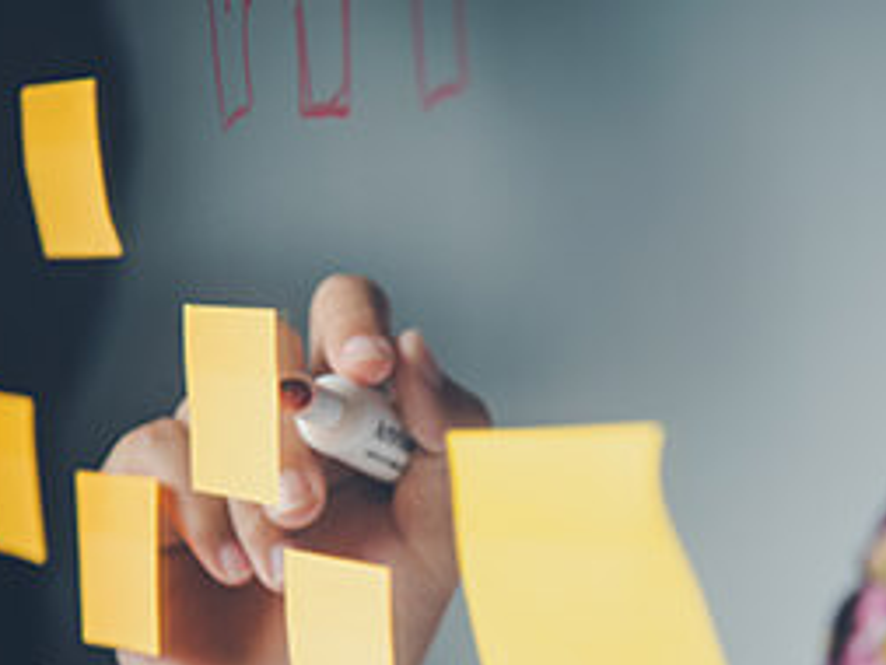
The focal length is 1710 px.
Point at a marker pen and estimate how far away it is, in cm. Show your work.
Position in the image: (348, 425)
Endpoints: (285, 379), (404, 463)
Size in the image = √((404 - 285)² + (463 - 379)²) = 146 px
Physical size ≈ 4.3 cm
Distance from the camera = focal length × physical size / size in the image = 1710 × 4.3 / 146 = 50.4 cm
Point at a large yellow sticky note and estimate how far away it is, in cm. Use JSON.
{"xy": [604, 663], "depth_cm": 45.0}
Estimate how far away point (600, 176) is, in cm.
42.5
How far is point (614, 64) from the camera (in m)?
0.417
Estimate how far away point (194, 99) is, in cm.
53.4
